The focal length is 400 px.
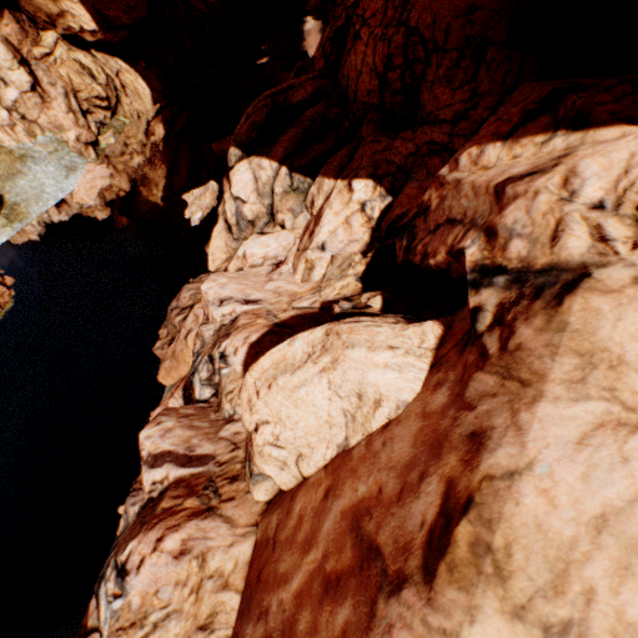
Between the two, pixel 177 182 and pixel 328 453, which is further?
pixel 177 182

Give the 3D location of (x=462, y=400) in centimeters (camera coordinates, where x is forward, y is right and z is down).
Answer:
(382, 139, 80)

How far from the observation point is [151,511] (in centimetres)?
581

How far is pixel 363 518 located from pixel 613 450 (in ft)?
7.04

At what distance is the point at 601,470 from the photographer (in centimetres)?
278

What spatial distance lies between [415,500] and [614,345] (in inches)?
83.5

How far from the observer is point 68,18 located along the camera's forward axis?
24.2m

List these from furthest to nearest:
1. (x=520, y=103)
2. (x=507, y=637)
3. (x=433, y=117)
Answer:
1. (x=433, y=117)
2. (x=520, y=103)
3. (x=507, y=637)

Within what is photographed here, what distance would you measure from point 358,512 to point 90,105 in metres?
30.7

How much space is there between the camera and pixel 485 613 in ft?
8.06

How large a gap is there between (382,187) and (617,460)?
833 centimetres

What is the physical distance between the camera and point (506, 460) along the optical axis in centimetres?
307

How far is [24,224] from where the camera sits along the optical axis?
71.4ft

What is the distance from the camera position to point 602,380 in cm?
319

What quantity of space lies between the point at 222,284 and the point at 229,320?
1406 millimetres

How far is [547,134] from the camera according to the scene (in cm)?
560

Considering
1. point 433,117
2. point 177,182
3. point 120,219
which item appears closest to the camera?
point 433,117

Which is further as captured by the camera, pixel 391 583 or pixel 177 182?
pixel 177 182

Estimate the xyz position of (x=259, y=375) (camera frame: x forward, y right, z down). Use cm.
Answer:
(524, -79, 76)

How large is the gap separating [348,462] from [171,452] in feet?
12.7

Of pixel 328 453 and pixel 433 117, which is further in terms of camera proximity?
pixel 433 117

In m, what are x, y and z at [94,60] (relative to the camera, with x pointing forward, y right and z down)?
(25.93, -13.89, -15.83)

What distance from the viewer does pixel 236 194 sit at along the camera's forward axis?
12.5 m
